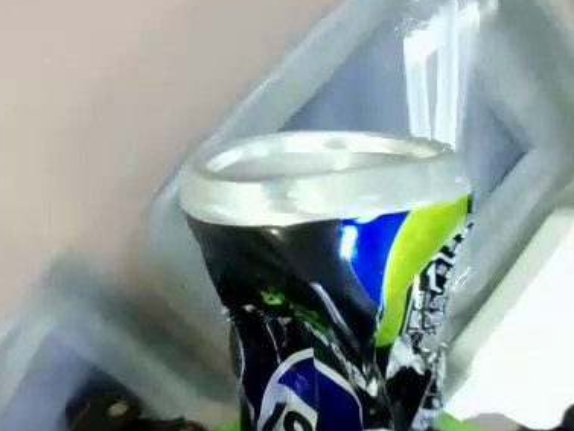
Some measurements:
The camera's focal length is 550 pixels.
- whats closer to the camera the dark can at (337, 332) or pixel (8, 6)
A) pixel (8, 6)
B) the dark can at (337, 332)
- B
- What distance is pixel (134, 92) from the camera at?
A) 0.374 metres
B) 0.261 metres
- A
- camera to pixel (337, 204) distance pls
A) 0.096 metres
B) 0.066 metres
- A
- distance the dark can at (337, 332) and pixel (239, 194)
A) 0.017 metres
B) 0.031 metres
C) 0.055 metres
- B
